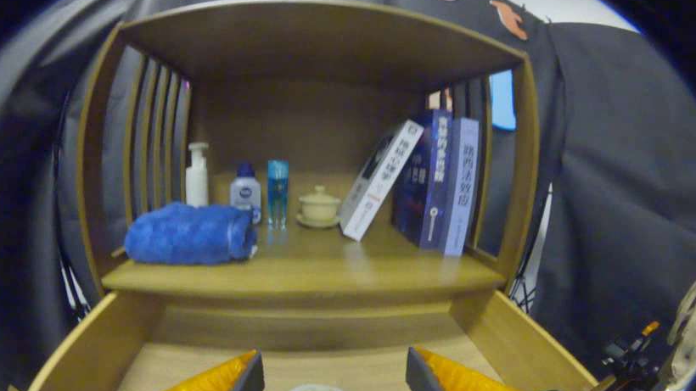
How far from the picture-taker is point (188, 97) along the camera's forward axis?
1.559 ft

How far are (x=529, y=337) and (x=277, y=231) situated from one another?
43.7cm

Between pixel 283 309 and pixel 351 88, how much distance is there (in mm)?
530

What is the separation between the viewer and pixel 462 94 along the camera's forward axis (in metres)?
0.470

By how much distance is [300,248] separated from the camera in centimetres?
40.1

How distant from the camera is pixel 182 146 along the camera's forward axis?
472mm

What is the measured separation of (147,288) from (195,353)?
0.126 meters

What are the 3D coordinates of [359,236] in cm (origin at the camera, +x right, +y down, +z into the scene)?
(1.9, 7.7, 45.8)

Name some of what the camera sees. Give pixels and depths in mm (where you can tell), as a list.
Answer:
- wooden countertop (312,269): 322 mm
- rolled blue towel (189,234): 287 mm
- wooden drawer (92,353)

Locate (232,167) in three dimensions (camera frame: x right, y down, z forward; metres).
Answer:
(-0.239, -0.076, 0.552)

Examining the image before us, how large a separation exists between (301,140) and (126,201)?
0.375 meters

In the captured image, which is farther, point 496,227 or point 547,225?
point 547,225

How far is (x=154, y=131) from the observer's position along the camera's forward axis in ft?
1.161

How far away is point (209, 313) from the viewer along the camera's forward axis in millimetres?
359

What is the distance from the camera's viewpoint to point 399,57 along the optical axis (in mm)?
420

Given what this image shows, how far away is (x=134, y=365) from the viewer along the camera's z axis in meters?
0.204

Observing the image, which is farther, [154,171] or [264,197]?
[264,197]

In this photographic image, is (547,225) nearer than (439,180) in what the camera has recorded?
No
